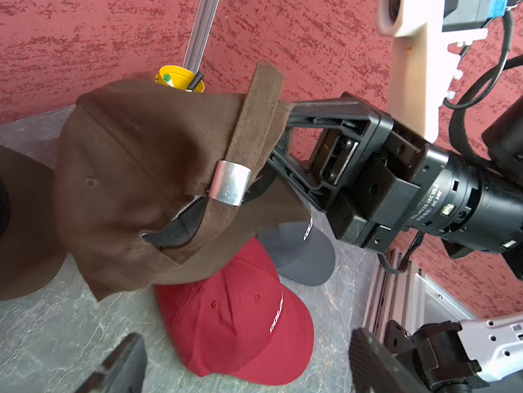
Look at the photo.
**Question:** Suppose the brown baseball cap at (143, 177) is centered in the frame; which way should the camera turn to center the silver buckle instead, left or right? Answer in JSON.
**Answer:** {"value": "right"}

**Question:** To crop this photo so the silver buckle is cut out but the brown baseball cap at (143, 177) stays in, which side should be trimmed: right or left? Answer in JSON.
**Answer:** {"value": "right"}

